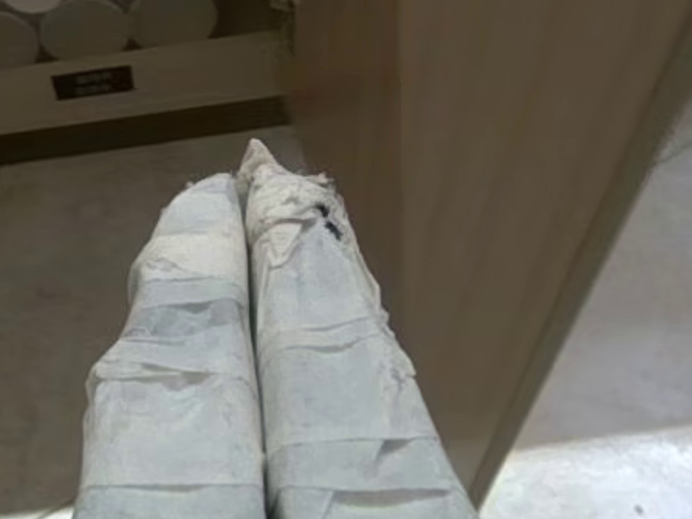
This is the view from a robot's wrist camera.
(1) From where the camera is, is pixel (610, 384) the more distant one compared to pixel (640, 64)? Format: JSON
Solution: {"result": true}
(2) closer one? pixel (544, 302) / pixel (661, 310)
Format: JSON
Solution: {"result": "pixel (544, 302)"}
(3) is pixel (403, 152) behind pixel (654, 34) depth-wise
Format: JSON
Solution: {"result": true}
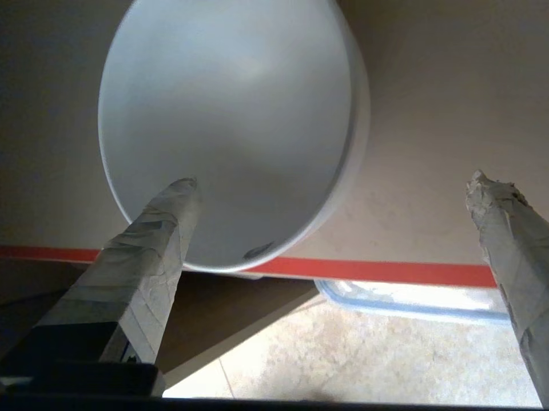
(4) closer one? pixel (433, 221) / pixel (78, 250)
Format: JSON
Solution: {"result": "pixel (433, 221)"}
